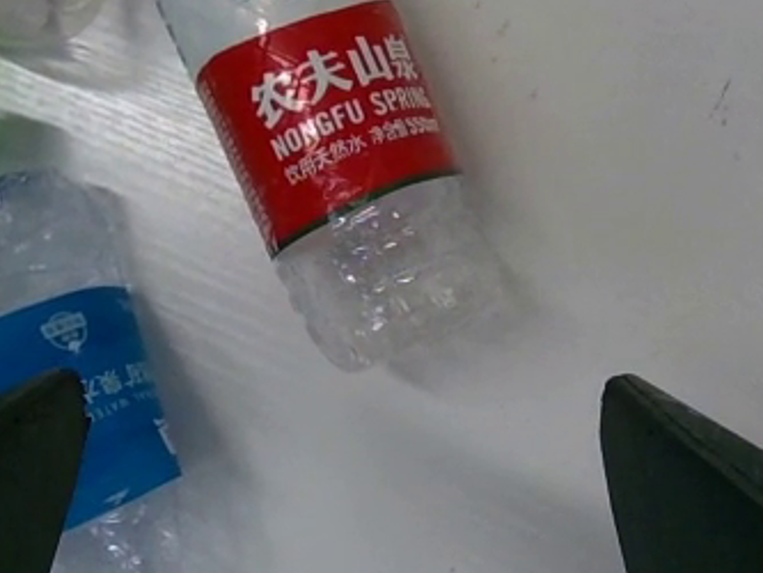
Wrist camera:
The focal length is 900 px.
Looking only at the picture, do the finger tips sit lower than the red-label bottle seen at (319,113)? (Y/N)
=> Y.
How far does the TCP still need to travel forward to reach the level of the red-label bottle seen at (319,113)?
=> 3.7 inches.
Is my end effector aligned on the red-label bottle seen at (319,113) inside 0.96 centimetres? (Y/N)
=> N.
